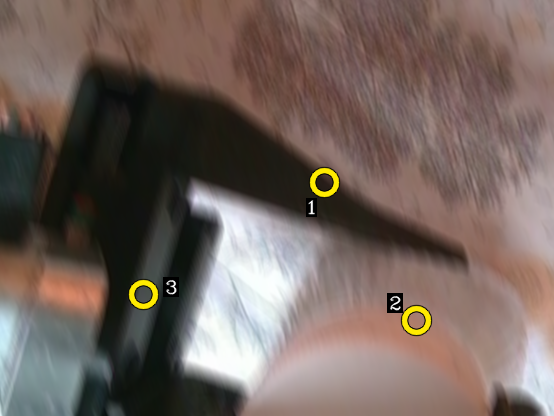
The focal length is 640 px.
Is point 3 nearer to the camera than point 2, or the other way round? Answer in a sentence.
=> Point 2 is in front.
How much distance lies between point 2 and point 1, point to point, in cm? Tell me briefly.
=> About 6.2 centimetres.
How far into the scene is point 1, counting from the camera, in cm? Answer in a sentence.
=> The depth is 15.1 centimetres.
